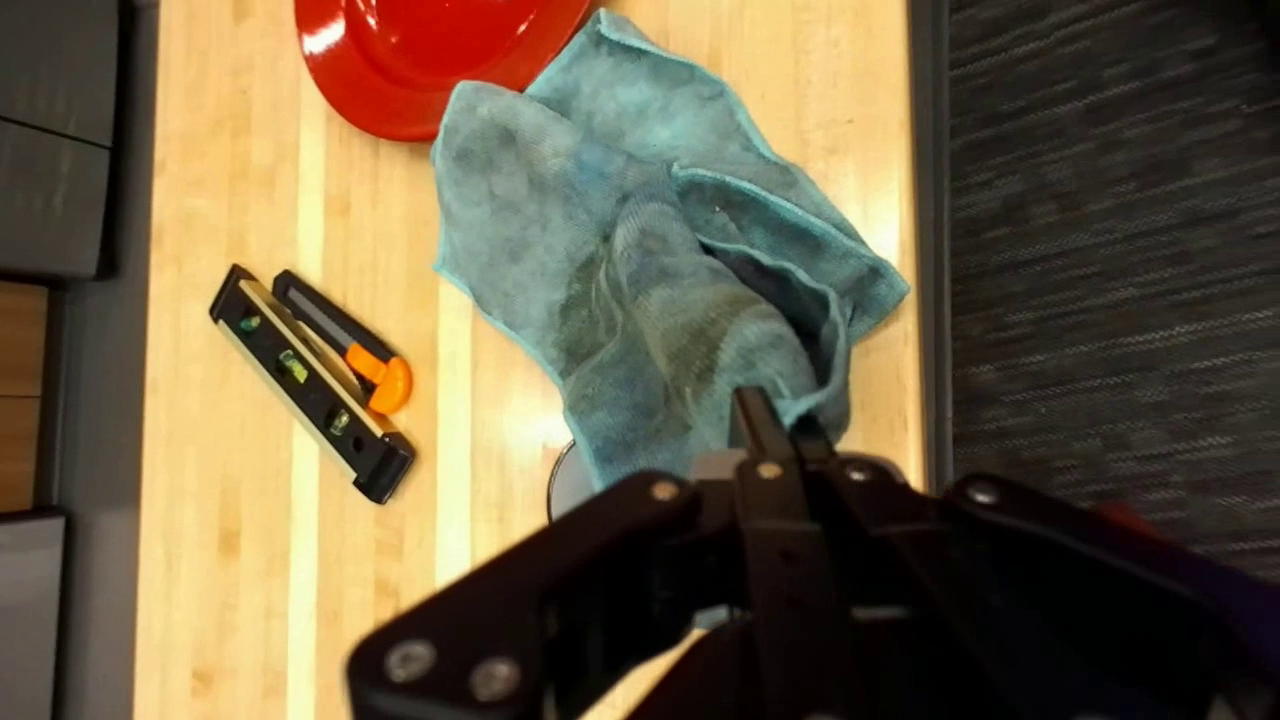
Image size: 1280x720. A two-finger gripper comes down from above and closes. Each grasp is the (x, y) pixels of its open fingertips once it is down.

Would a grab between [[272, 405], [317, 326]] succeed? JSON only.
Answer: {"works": true}

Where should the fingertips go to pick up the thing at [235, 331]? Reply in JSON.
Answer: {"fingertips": [[289, 422], [331, 342]]}

